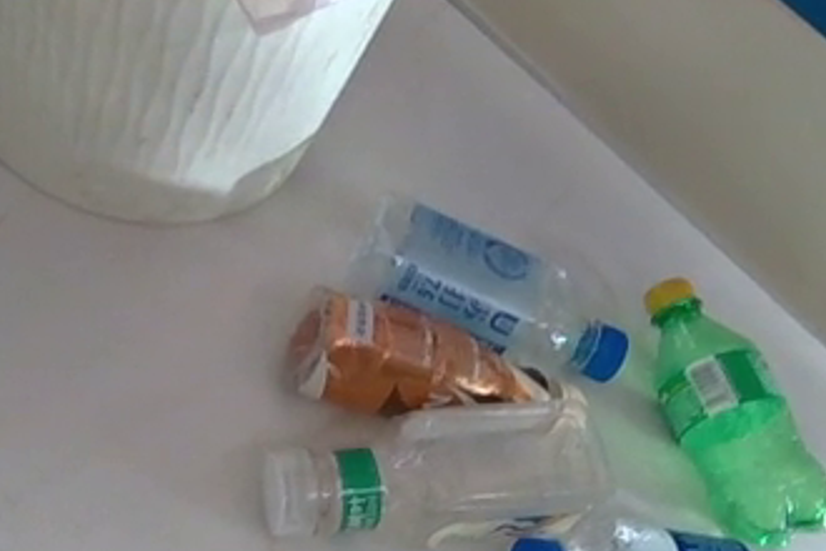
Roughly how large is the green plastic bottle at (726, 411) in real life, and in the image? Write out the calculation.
Physical size: about 15.9 cm
Endpoints: (657, 285), (791, 531)
Size in pixels = sqrt((791 - 657)^2 + (531 - 285)^2) = 280 px
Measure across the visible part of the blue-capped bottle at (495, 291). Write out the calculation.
Physical size: about 15.8 cm
Endpoints: (365, 244), (626, 339)
Size in pixels = sqrt((626 - 365)^2 + (339 - 244)^2) = 278 px
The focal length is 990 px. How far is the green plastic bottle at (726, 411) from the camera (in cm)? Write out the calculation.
Depth = focal length * physical size / size in pixels = 990 * 15.9 / 280 = 56.2 cm
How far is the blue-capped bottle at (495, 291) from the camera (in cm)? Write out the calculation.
Depth = focal length * physical size / size in pixels = 990 * 15.8 / 278 = 56.3 cm
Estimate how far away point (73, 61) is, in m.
0.457
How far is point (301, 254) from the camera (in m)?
0.574
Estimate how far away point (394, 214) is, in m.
0.548
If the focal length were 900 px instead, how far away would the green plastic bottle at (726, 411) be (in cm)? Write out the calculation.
Depth = focal length * physical size / size in pixels = 900 * 15.9 / 280 = 51.1 cm
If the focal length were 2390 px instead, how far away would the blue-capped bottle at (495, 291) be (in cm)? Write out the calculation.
Depth = focal length * physical size / size in pixels = 2390 * 15.8 / 278 = 135.8 cm
